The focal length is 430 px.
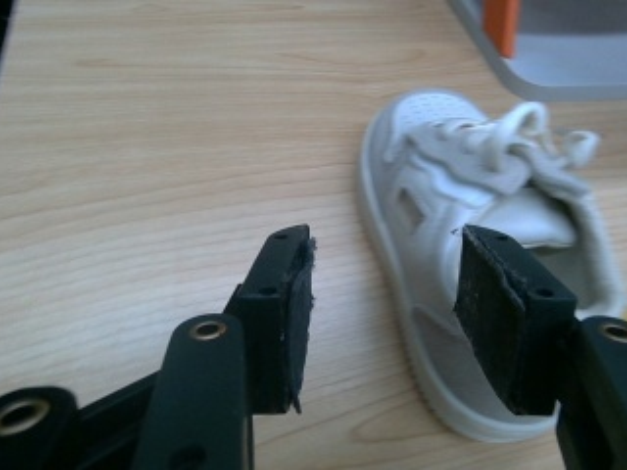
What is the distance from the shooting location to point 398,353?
6.63 inches

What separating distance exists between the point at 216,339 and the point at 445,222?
9.7cm

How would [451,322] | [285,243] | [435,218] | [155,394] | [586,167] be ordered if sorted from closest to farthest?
1. [155,394]
2. [285,243]
3. [451,322]
4. [435,218]
5. [586,167]

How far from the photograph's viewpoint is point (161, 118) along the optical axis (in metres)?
0.233

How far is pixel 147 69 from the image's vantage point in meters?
0.255

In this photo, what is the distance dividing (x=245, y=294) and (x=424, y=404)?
11.1 cm

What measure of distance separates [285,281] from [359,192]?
132 mm

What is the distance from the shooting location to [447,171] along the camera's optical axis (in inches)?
6.14

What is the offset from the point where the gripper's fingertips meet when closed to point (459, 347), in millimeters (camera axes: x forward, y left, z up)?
(16, -27, -27)

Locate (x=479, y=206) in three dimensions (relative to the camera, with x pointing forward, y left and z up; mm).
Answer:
(142, -57, 10)

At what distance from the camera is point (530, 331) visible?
7.1cm

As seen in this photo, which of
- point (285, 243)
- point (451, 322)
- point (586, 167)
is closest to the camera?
point (285, 243)

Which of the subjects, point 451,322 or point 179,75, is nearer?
point 451,322

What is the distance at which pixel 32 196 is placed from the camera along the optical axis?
0.198 metres

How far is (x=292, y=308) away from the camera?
8.6cm

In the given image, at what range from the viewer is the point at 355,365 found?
0.165 meters

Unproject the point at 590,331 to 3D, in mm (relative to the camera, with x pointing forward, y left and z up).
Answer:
(64, -44, -16)

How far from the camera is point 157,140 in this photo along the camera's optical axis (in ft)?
0.735

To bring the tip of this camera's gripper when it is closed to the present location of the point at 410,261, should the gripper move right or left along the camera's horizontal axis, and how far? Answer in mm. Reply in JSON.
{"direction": "right", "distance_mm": 18}

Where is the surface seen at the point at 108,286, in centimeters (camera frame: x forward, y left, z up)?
(17.6, 8.2, -2.1)

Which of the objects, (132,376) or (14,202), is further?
(14,202)

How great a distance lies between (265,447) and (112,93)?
0.201 m

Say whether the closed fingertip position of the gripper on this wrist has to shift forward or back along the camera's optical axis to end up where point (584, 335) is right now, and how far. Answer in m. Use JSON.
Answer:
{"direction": "back", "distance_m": 0.048}

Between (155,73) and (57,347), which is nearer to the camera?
(57,347)

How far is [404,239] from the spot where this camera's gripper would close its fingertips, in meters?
0.053

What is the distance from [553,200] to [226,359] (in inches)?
5.45

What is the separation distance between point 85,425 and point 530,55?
33.1 cm
